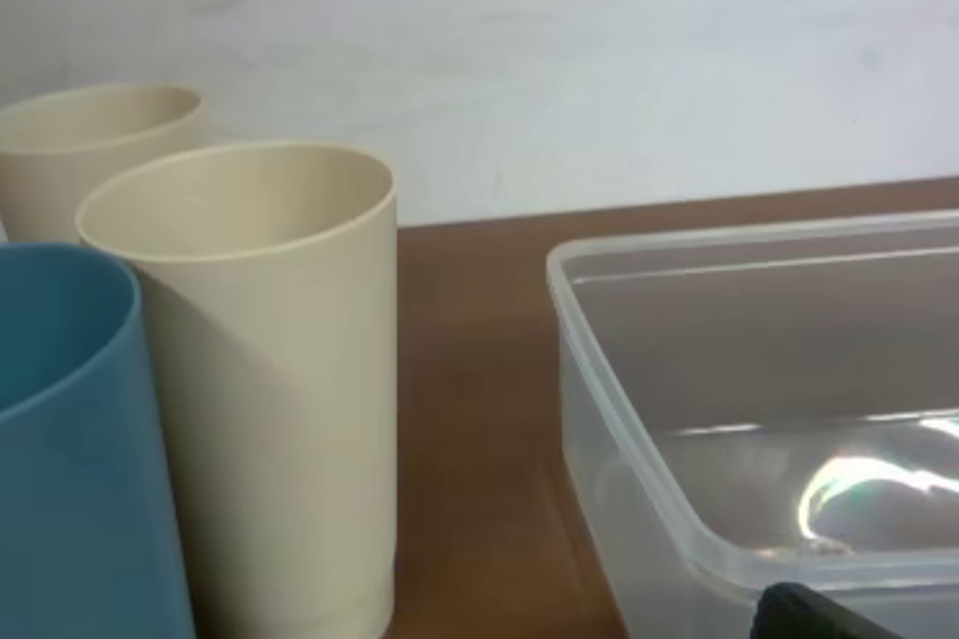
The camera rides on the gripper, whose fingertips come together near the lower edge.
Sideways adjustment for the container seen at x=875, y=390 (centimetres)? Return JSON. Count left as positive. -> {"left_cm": -23.6}
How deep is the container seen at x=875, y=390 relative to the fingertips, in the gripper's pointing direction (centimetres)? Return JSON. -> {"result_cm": 26.1}
